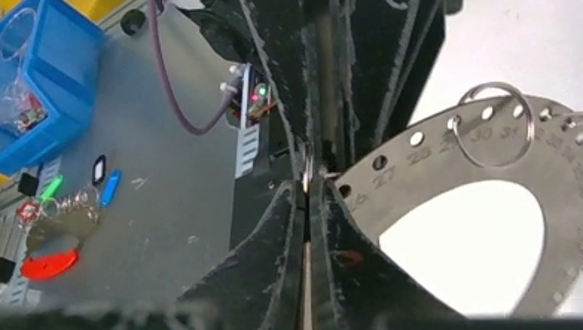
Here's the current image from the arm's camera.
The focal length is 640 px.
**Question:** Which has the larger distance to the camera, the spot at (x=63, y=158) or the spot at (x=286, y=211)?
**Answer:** That's the spot at (x=63, y=158).

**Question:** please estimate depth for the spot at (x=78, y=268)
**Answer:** 733 mm from the camera.

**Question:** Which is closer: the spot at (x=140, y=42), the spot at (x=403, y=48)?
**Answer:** The spot at (x=403, y=48) is nearer the lens.

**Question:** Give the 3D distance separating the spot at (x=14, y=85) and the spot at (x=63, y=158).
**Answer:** Around 123 mm, point to point.

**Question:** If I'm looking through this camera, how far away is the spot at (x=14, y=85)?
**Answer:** Estimated at 890 mm.

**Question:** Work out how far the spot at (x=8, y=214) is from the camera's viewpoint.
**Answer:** 907 mm, roughly.

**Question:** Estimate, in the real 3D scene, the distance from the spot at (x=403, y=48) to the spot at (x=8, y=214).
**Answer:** They're about 866 mm apart.

